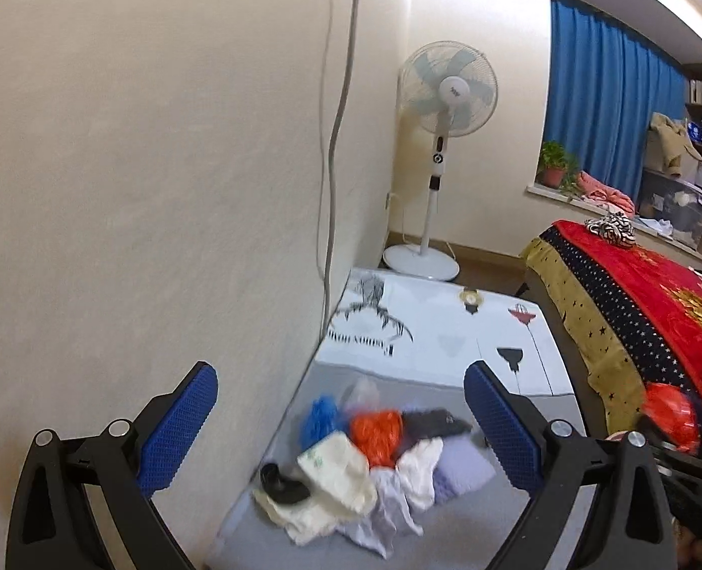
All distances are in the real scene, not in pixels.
Between the spot at [466, 182] and the spot at [298, 470], the distance is 1.581 m.
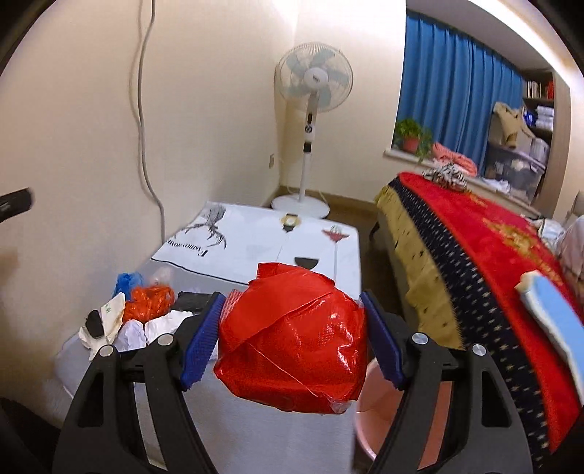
Between the spot at [302, 92] and the spot at [287, 269], the distance is 1.280 m.
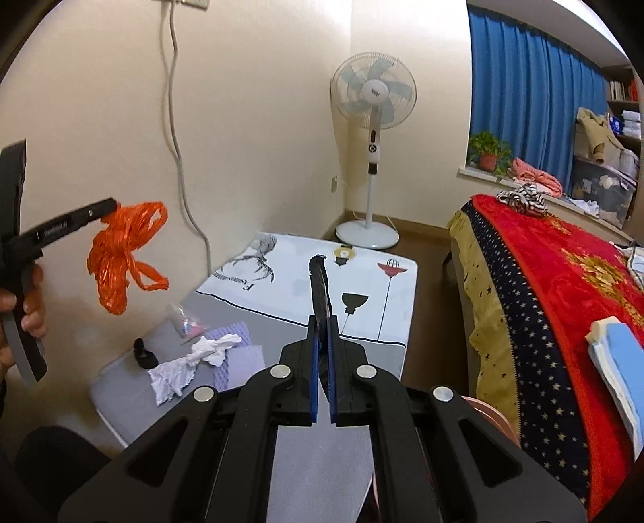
Between the spot at [263, 127] and the spot at [116, 300], the distance is 0.644 m.
